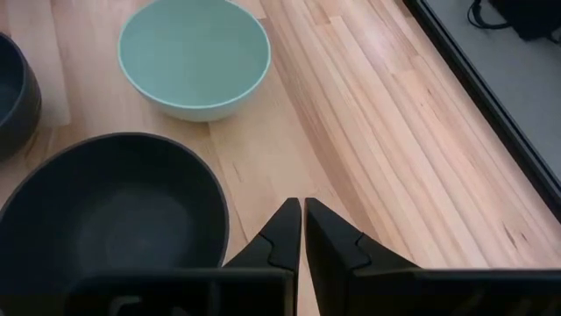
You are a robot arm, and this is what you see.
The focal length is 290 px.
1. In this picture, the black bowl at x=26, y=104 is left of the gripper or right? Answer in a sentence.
Compared with the jaws, the black bowl at x=26, y=104 is off to the left.
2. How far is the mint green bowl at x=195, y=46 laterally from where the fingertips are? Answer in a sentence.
The side-to-side move that centers the gripper on the mint green bowl at x=195, y=46 is 11.2 centimetres left.
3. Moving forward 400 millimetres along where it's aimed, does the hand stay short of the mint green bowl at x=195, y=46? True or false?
false
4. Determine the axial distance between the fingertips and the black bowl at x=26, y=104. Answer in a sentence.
The forward offset of the black bowl at x=26, y=104 from the gripper's fingertips along the tool axis is 14.9 centimetres.
